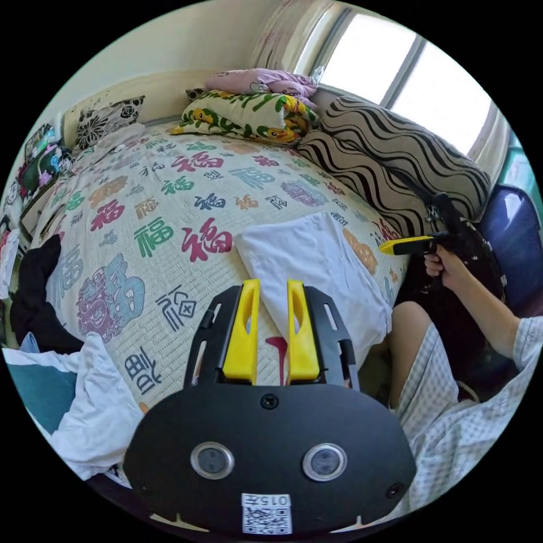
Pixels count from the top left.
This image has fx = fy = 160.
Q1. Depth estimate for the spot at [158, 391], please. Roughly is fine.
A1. 6 inches

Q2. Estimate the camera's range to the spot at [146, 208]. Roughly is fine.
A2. 12 inches

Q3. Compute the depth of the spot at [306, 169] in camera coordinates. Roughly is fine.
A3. 25 inches

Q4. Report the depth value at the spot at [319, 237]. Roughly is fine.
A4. 13 inches

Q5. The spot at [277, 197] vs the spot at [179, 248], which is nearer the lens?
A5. the spot at [179, 248]

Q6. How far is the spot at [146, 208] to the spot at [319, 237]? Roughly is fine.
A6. 17 inches

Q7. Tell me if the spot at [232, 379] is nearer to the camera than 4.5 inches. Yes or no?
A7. yes

